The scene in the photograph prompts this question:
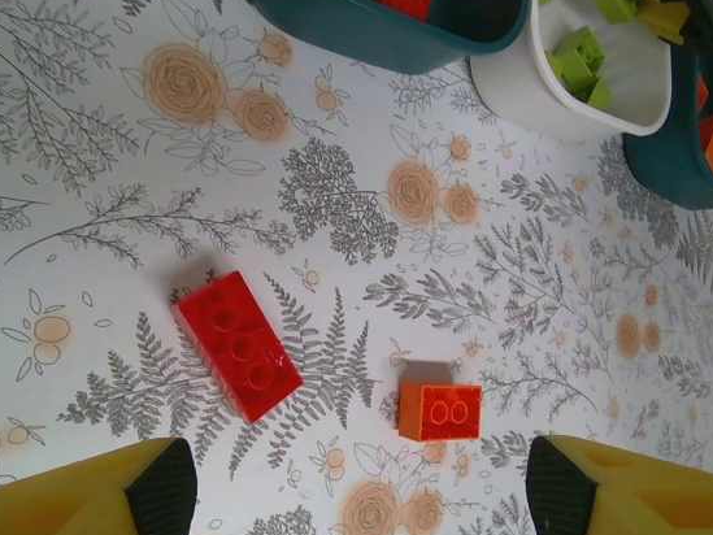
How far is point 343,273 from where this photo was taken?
288 mm

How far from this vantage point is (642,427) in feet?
1.460

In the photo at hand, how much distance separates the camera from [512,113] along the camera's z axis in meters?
0.357

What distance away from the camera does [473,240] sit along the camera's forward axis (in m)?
0.347

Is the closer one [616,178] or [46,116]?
[46,116]

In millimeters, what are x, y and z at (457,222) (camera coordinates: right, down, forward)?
(68, -30, 341)

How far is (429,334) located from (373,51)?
170 millimetres

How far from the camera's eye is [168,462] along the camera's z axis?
0.082 metres

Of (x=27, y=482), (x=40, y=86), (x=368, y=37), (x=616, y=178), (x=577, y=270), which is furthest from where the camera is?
(x=616, y=178)

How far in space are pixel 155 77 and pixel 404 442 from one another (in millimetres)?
240

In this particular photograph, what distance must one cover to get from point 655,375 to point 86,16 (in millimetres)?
509

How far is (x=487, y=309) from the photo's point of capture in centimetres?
35.0

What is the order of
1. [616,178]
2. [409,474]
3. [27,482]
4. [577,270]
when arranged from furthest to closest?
[616,178] → [577,270] → [409,474] → [27,482]

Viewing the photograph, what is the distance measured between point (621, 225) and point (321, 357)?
0.321 metres

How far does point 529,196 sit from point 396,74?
14.0 cm

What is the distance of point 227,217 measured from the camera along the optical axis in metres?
0.254

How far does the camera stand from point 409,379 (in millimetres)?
308

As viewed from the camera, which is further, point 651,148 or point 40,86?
point 651,148

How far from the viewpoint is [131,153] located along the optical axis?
0.758 feet

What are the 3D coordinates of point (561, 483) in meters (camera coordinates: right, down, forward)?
(0.032, 0.034, 0.079)

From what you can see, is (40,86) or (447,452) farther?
(447,452)

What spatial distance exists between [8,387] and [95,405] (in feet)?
0.109

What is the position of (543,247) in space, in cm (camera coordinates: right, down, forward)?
(14.3, -1.5, 38.9)
